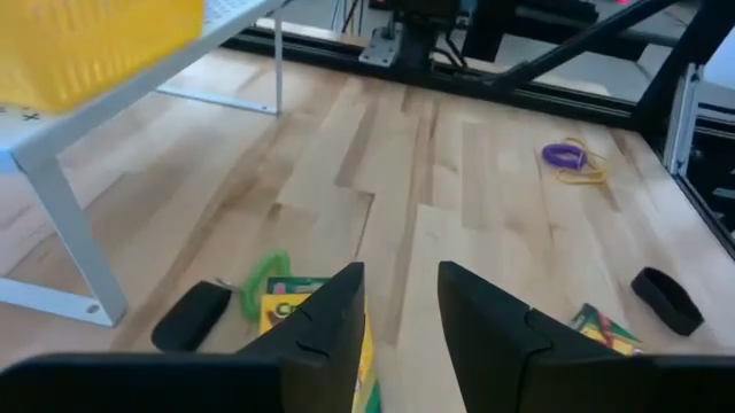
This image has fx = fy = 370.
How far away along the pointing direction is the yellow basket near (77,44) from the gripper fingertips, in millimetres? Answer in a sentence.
Moving straight along its axis, the tool tip reaches the level of the yellow basket near (77,44) after 82 millimetres.
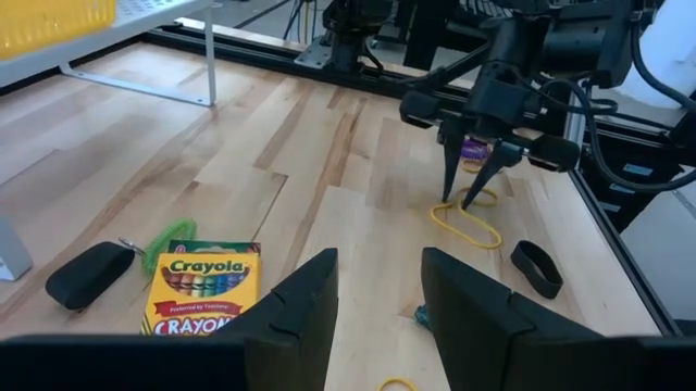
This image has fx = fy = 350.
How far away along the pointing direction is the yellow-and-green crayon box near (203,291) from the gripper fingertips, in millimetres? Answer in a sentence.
Moving straight along its axis, the tool tip reaches the level of the yellow-and-green crayon box near (203,291) after 110 millimetres.
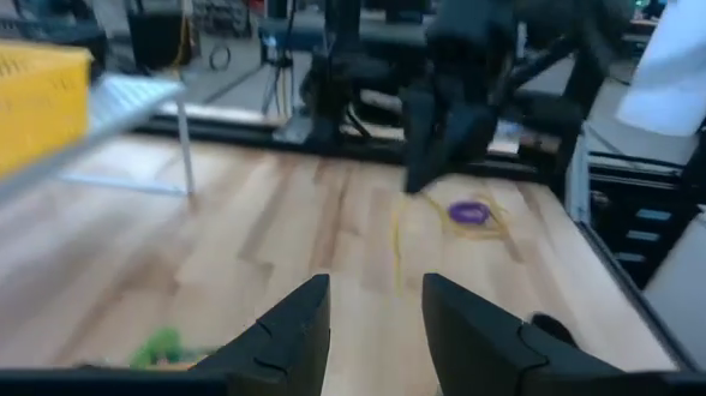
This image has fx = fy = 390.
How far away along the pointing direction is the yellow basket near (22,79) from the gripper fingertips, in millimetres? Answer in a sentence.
Moving straight along its axis, the tool tip reaches the level of the yellow basket near (22,79) after 148 millimetres.
